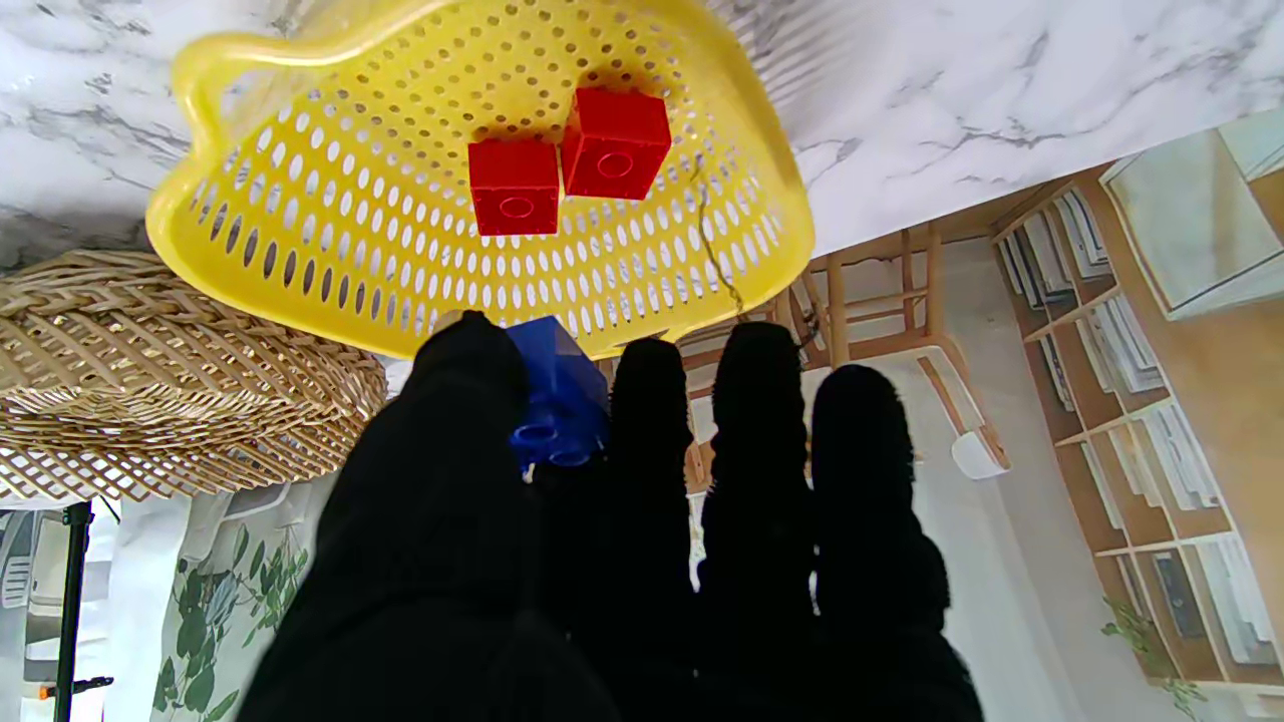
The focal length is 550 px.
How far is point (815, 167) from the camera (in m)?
0.251
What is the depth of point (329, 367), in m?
0.275
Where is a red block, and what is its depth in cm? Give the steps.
Position in the image: (617, 138)
Edge pixels: (612, 197), (619, 94)
Size in the image = √((619 − 612)² + (197 − 94)²) = 103 px
Physical size ≈ 3.5 cm
Depth = focal length × physical size ÷ size in the image = 550 × 3.5 ÷ 103 = 18.7 cm
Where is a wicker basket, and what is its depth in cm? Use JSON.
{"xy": [157, 369], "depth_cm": 22.0}
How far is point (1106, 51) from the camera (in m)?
0.202
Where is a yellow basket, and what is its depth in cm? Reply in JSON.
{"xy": [309, 214], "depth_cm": 18.1}
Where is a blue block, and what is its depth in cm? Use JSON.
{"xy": [559, 437], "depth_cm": 12.2}
